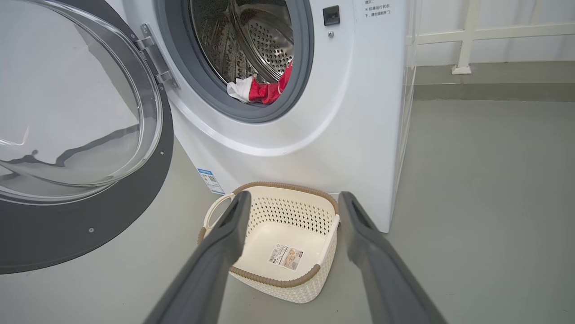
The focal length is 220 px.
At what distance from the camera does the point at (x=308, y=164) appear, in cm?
It's about 46 cm away.
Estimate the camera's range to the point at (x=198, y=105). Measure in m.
Roughly 0.52 m.
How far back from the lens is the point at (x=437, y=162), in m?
It's about 0.63 m away.
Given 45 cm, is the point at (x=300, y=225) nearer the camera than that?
No
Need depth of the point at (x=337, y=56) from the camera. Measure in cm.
Estimated at 31 cm.
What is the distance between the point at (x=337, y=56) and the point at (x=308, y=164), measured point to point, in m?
Estimated: 0.21 m.
